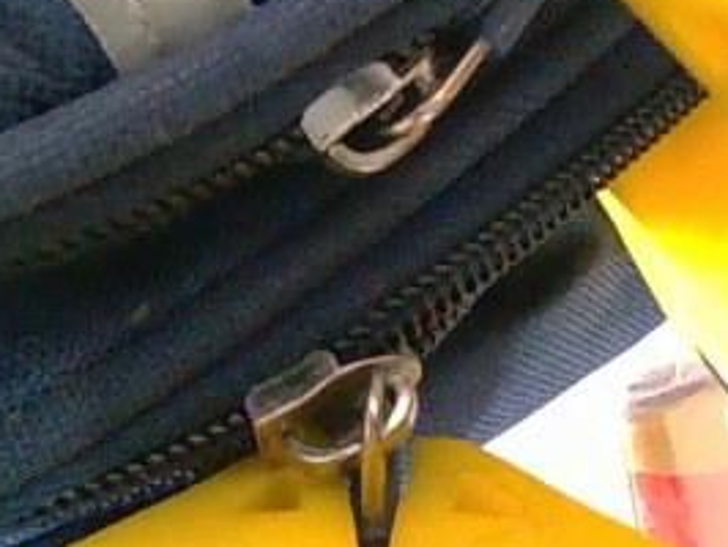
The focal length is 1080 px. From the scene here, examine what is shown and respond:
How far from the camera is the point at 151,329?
8.7 centimetres

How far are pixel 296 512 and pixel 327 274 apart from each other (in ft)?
0.064

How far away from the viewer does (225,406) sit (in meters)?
0.091

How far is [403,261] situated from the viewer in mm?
91

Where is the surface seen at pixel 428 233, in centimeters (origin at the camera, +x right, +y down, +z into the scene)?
(0.5, -0.3, 9.1)

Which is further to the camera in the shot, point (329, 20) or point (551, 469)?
point (551, 469)

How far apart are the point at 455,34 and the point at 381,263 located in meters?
0.020

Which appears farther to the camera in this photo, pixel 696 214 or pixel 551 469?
pixel 551 469

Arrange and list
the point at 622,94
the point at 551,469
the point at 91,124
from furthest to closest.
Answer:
the point at 551,469, the point at 622,94, the point at 91,124

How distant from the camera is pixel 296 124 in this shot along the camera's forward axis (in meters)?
0.081

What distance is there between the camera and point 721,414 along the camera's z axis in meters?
0.243

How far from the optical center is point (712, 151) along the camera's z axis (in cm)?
11.5

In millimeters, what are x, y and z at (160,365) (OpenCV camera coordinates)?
(-16, 7, 87)

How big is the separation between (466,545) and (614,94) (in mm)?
43

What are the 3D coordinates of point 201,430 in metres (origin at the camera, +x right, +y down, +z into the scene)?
(-0.014, 0.013, 0.091)

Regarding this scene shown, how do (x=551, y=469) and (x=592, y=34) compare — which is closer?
(x=592, y=34)

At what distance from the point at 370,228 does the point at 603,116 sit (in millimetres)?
24

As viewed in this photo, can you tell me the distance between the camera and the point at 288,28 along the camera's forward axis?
2.89 inches

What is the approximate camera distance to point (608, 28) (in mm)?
95

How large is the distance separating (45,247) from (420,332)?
0.031 meters

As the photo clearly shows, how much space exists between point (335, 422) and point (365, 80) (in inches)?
1.12

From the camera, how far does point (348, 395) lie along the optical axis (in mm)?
90

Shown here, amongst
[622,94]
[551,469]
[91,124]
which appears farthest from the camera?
[551,469]
